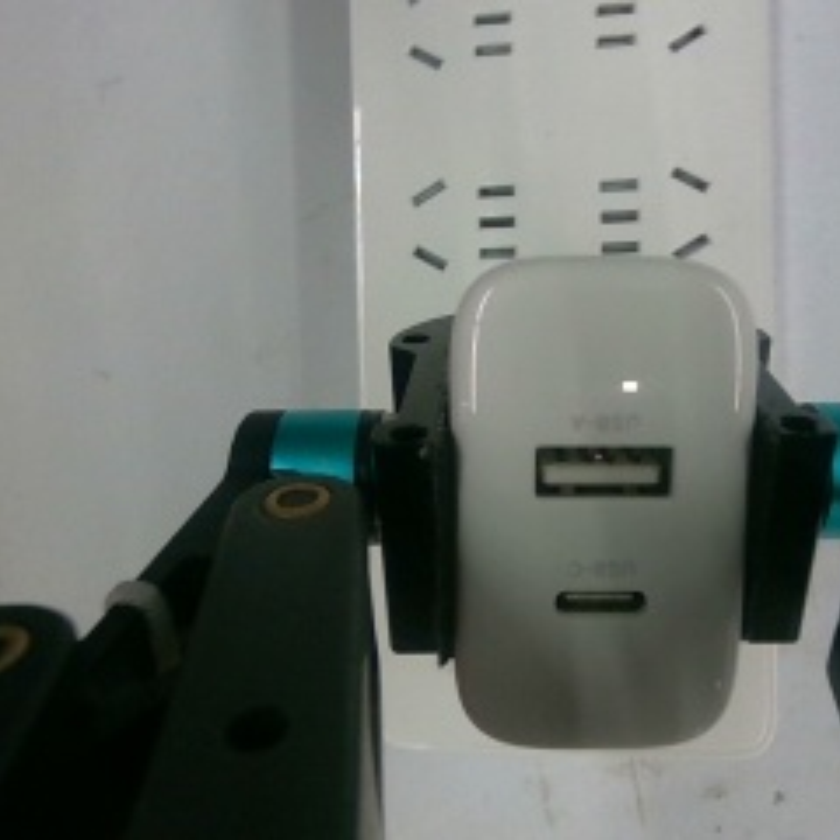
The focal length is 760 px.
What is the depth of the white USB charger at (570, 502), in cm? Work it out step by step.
Real size ≈ 2.8 cm
Opposite edges: (460, 502), (743, 502)
Size in pixels = 743 − 460 = 283 px
Distance from the camera = focal length × real size ÷ size in pixels = 760 × 2.8 ÷ 283 = 7.5 cm
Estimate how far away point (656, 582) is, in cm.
7.4
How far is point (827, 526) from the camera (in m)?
0.079
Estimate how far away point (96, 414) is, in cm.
20.3
